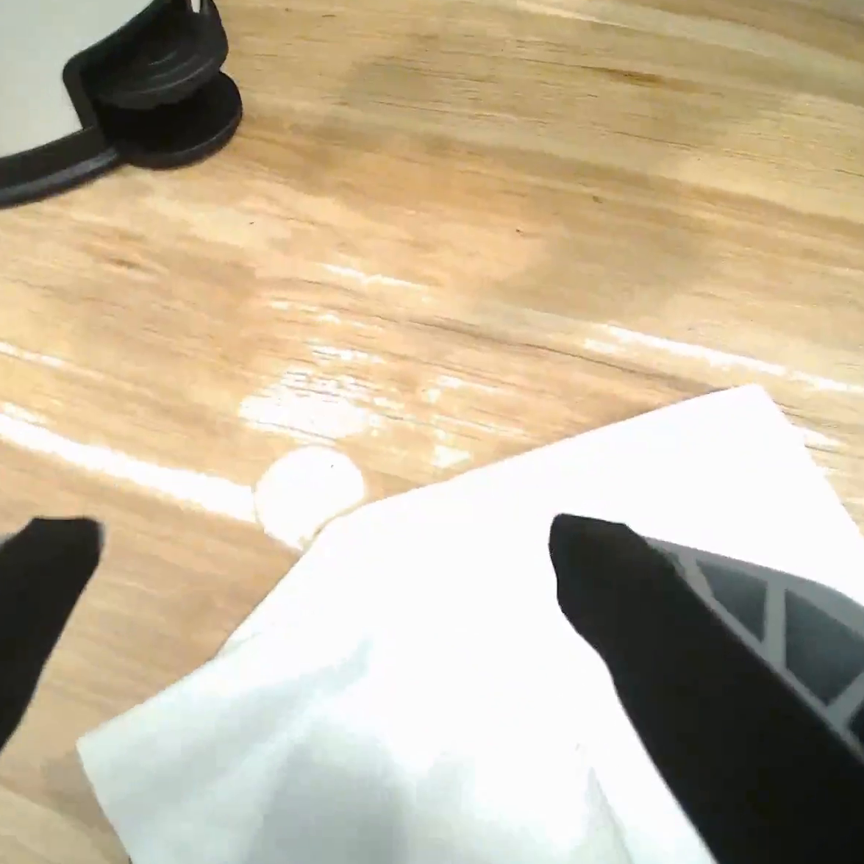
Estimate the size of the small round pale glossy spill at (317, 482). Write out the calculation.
True span ≈ 3.3 cm
Endpoints: (261, 527), (349, 458)
Span in the image = sqrt((349 - 261)^2 + (527 - 458)^2) = 112 px
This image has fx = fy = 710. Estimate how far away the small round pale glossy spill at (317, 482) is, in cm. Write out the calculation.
Depth = focal length * true span / span in the image = 710 * 3.3 / 112 = 20.9 cm
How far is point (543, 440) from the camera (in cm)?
21.6
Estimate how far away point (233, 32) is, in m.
0.33
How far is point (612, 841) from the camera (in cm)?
15.9
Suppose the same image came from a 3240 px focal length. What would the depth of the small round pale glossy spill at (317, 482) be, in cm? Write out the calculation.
Depth = focal length * true span / span in the image = 3240 * 3.3 / 112 = 95.5 cm
